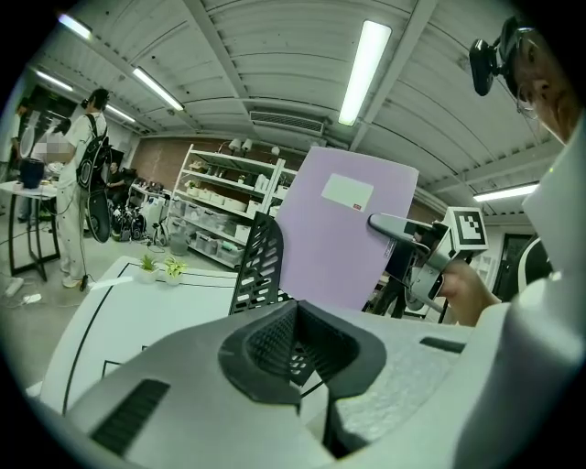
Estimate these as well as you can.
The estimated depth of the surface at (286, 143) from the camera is 99 in.
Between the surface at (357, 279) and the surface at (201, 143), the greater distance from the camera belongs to the surface at (201, 143).
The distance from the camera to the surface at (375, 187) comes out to 9 in.
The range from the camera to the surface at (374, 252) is 8 in.
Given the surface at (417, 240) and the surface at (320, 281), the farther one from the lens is the surface at (320, 281).
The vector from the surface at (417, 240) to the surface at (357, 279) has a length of 5 in.
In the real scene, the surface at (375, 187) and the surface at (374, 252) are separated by 5 in, point to point.
